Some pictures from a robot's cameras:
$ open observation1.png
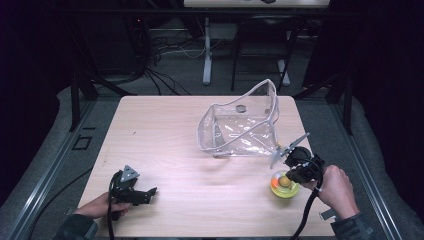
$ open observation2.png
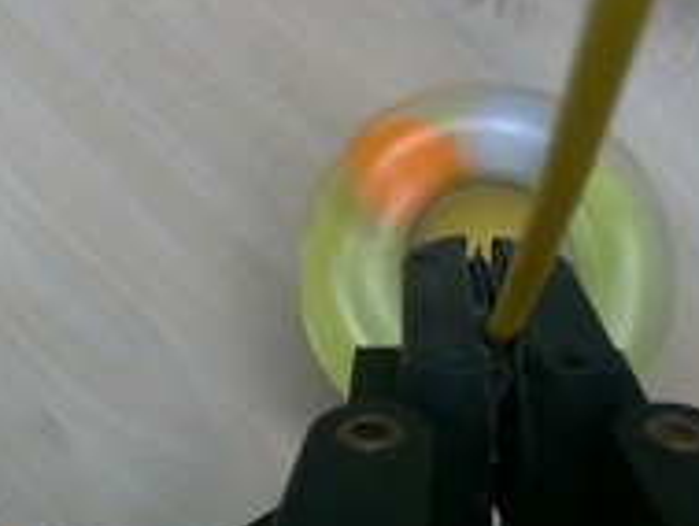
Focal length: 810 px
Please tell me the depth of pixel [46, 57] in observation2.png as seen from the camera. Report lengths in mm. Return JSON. {"value_mm": 227}
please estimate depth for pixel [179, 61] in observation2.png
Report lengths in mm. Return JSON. {"value_mm": 228}
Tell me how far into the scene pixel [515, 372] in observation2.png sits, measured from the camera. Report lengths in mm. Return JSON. {"value_mm": 88}
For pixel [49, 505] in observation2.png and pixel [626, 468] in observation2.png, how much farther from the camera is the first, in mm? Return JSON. {"value_mm": 164}
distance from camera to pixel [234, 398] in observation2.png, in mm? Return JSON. {"value_mm": 231}
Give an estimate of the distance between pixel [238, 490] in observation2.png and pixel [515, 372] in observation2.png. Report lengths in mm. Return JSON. {"value_mm": 162}
